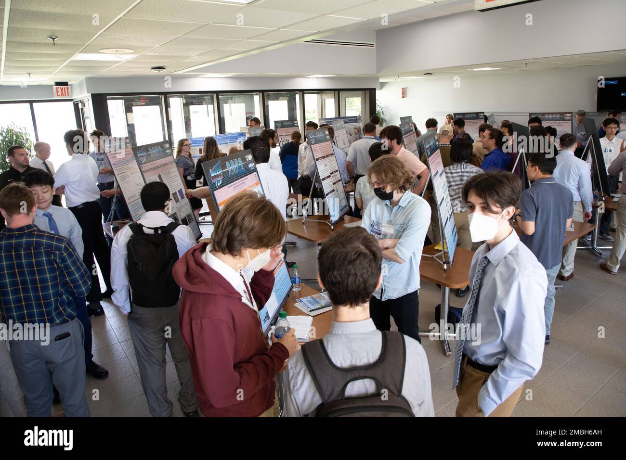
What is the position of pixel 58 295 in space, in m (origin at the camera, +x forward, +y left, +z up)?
(2.47, 1.53, -0.39)

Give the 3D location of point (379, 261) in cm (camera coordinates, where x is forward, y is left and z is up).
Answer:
(135, -22, -10)

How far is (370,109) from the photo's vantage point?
15.2m

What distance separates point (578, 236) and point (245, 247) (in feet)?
13.1

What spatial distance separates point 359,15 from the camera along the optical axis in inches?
191

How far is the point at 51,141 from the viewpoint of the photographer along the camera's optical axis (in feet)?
40.1

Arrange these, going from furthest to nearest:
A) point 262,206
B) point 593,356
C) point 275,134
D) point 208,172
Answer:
point 275,134 > point 593,356 > point 208,172 > point 262,206

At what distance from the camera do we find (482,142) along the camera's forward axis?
6.69 m

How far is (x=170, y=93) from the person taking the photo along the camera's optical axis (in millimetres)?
11141

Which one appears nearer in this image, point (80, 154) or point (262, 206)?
point (262, 206)

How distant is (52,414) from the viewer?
3023mm

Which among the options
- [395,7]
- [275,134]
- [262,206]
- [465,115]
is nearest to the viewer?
[262,206]

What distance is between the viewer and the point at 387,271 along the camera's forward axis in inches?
110

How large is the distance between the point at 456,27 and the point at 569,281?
7.48m

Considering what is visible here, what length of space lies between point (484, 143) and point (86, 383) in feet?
18.9

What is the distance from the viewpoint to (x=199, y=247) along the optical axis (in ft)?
5.74

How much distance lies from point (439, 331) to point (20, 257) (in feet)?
11.1

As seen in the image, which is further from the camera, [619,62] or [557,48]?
[619,62]

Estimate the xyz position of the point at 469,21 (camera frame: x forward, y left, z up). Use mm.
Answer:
(9750, -3699, 4927)

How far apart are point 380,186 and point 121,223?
10.0 feet

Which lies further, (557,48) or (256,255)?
(557,48)

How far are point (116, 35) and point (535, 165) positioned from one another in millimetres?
4842

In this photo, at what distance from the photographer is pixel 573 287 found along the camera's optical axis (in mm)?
4852
